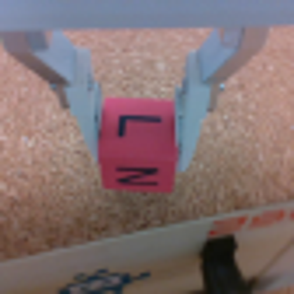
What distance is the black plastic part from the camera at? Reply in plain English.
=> 26.6 cm.
